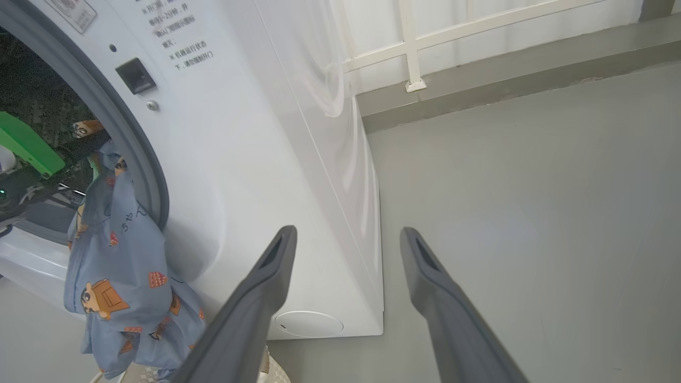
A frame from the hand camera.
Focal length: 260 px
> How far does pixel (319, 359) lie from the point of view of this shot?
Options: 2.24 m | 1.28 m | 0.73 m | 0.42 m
0.42 m
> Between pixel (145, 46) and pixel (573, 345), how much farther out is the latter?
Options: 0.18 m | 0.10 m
0.18 m
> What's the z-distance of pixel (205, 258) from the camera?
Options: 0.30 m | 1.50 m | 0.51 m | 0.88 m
0.30 m
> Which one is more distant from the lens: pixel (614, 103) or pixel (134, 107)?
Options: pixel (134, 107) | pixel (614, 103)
pixel (614, 103)
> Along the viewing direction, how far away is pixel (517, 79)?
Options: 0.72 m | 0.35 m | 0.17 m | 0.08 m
0.72 m
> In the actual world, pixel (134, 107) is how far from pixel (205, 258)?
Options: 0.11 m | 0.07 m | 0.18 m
0.18 m
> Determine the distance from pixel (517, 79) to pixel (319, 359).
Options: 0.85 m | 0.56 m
0.85 m
